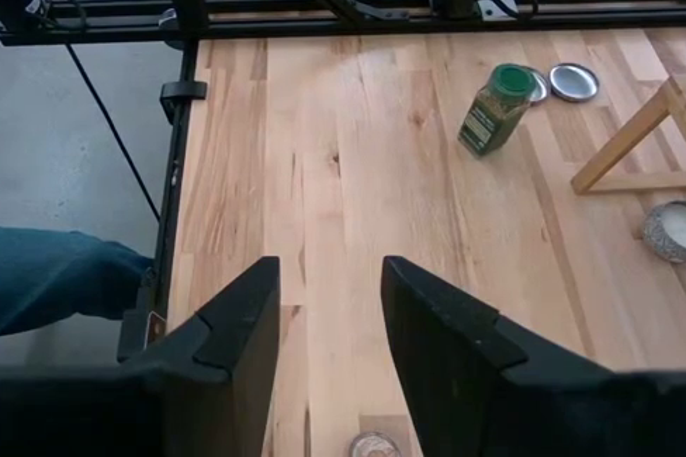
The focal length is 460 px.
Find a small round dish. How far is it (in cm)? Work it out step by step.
Position in the image: (683, 229)
Opposite edges: (682, 201), (682, 263)
Span in pixels = 263 − 201 = 62 px
Physical span ≈ 6.5 cm
Distance from the camera = focal length × physical span / span in pixels = 460 × 6.5 / 62 = 48.2 cm
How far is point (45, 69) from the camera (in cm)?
162.3
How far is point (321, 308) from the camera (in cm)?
45.9
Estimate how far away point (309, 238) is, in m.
0.50
